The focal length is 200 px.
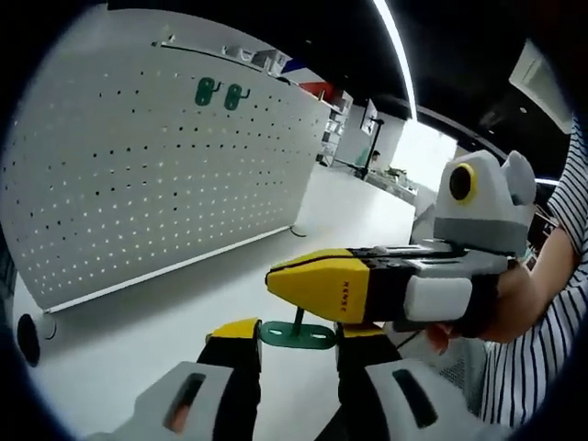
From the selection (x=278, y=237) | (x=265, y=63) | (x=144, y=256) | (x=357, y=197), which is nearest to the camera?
(x=144, y=256)

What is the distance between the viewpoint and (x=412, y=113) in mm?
3728

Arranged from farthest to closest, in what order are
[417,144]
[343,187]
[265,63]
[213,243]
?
[417,144] → [265,63] → [343,187] → [213,243]

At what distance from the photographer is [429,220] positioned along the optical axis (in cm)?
114.5

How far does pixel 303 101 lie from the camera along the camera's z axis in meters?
0.363

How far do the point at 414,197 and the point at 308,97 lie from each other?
3.111 metres

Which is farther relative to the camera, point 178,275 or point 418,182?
point 418,182

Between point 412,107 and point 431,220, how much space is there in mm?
3947

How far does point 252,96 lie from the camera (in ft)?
0.883

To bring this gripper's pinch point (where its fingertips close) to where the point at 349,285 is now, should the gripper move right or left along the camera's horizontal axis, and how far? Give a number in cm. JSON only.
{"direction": "right", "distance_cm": 2.5}

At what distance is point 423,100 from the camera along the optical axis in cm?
304.2

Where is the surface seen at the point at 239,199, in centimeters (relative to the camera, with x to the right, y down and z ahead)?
(-11.5, -5.6, 38.1)

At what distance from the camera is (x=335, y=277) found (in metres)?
0.077

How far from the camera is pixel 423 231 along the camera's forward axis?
3.678ft

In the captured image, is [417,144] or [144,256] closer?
[144,256]

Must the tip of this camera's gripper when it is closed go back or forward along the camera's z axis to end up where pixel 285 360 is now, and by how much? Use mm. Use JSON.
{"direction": "forward", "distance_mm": 115}

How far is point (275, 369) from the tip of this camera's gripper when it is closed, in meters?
0.183

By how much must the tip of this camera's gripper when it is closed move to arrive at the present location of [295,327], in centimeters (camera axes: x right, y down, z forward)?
(0.2, 0.6, -2.4)

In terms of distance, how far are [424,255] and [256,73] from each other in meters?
0.343

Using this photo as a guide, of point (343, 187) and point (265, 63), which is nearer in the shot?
point (343, 187)

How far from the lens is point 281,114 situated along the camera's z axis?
341mm

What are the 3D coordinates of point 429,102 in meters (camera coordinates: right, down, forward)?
(3.074, -2.873, 2.976)

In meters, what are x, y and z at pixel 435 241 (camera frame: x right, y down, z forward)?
(0.109, 0.011, 0.122)

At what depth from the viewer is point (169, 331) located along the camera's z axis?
0.708ft

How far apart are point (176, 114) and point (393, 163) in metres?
5.483

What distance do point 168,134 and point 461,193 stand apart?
32.3cm

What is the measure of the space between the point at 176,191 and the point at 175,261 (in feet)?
0.462
